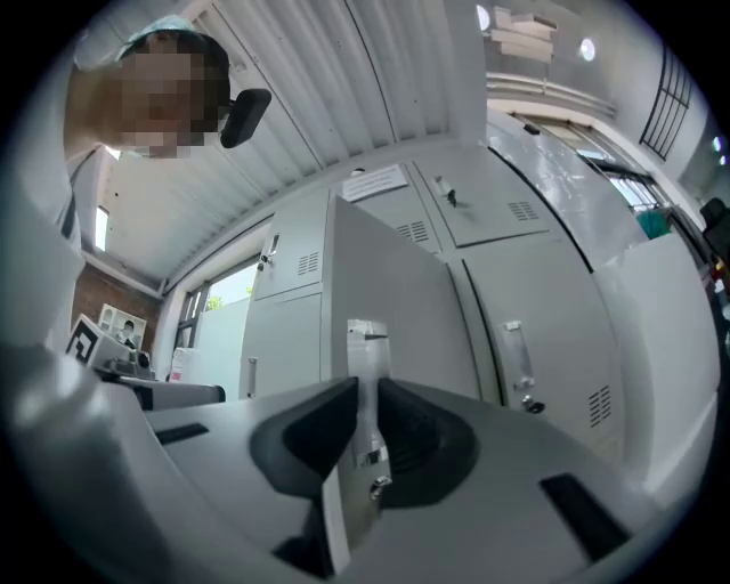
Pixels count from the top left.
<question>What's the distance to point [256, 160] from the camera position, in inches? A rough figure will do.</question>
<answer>47 in</answer>
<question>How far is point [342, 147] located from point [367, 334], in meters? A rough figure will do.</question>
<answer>1.74 m</answer>
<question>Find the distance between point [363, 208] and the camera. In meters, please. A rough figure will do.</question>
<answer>0.48 m</answer>
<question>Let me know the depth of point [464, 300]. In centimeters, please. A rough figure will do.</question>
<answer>29 cm</answer>
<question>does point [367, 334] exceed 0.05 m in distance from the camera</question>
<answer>yes</answer>
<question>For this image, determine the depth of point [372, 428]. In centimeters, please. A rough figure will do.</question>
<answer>10 cm</answer>
